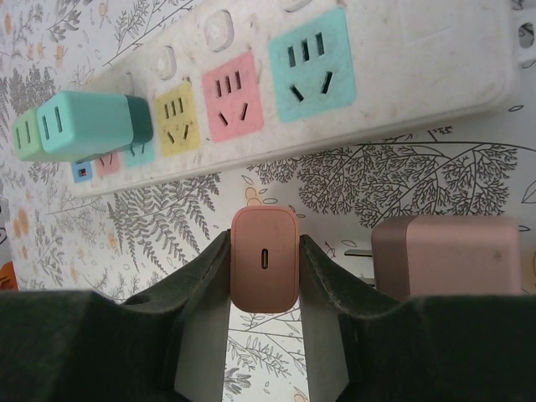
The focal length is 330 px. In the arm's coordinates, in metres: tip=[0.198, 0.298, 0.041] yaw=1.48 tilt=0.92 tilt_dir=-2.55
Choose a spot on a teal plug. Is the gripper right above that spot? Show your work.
Teal plug: pixel (89, 124)
Going straight down, the gripper lands at: (304, 227)
Offset right in the picture ~ -0.083 m
Offset up in the picture ~ 0.053 m
Picture right, in the arm's axes = (cos(yaw), sin(yaw)) = (cos(1.48), sin(1.48)) = (0.091, 0.996)
Picture up, in the arm's axes = (-sin(yaw), cos(yaw)) = (-0.996, 0.091)
Move = offset right * picture right + offset up * picture up = -0.083 * (0.091, 0.996) + 0.053 * (-0.996, 0.091) = (-0.060, -0.078) m
Goal = tip + move = (0.198, 0.298) + (-0.060, -0.078) = (0.138, 0.220) m
Distance to move = sqrt((-0.060)**2 + (-0.078)**2) = 0.098 m
Lined up (within 0.02 m)? 0.098 >= 0.02, so no
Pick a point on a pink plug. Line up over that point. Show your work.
Pink plug: pixel (265, 276)
Going straight down, the gripper lands at: (304, 227)
Offset right in the picture ~ 0.013 m (measured in the arm's xy plane; from this camera angle, the point appears left of the landing spot)
Offset up in the picture ~ -0.008 m
Picture right, in the arm's axes = (cos(yaw), sin(yaw)) = (cos(1.48), sin(1.48)) = (0.091, 0.996)
Picture up, in the arm's axes = (-sin(yaw), cos(yaw)) = (-0.996, 0.091)
Move = offset right * picture right + offset up * picture up = 0.013 * (0.091, 0.996) + (-0.008) * (-0.996, 0.091) = (0.009, 0.012) m
Goal = tip + move = (0.198, 0.298) + (0.009, 0.012) = (0.207, 0.310) m
Distance to move = sqrt(0.009**2 + 0.012**2) = 0.015 m
Already lined up (within 0.02 m)? 0.015 < 0.02, so yes
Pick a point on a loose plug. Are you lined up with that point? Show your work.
Loose plug: pixel (444, 255)
Going straight down, the gripper lands at: (304, 227)
Offset right in the picture ~ 0.071 m
Offset up in the picture ~ 0.008 m (measured in the arm's xy plane; from this camera angle, the point appears below the landing spot)
Picture right, in the arm's axes = (cos(yaw), sin(yaw)) = (cos(1.48), sin(1.48)) = (0.091, 0.996)
Picture up, in the arm's axes = (-sin(yaw), cos(yaw)) = (-0.996, 0.091)
Move = offset right * picture right + offset up * picture up = 0.071 * (0.091, 0.996) + 0.008 * (-0.996, 0.091) = (-0.002, 0.071) m
Goal = tip + move = (0.198, 0.298) + (-0.002, 0.071) = (0.196, 0.369) m
Distance to move = sqrt((-0.002)**2 + 0.071**2) = 0.071 m
Lined up (within 0.02 m)? 0.071 >= 0.02, so no
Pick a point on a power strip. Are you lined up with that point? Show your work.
Power strip: pixel (435, 50)
Going straight down, the gripper lands at: (304, 227)
Offset right in the picture ~ 0.064 m
Offset up in the picture ~ 0.072 m
Picture right, in the arm's axes = (cos(yaw), sin(yaw)) = (cos(1.48), sin(1.48)) = (0.091, 0.996)
Picture up, in the arm's axes = (-sin(yaw), cos(yaw)) = (-0.996, 0.091)
Move = offset right * picture right + offset up * picture up = 0.064 * (0.091, 0.996) + 0.072 * (-0.996, 0.091) = (-0.066, 0.070) m
Goal = tip + move = (0.198, 0.298) + (-0.066, 0.070) = (0.132, 0.368) m
Distance to move = sqrt((-0.066)**2 + 0.070**2) = 0.096 m
Lined up (within 0.02 m)? 0.096 >= 0.02, so no
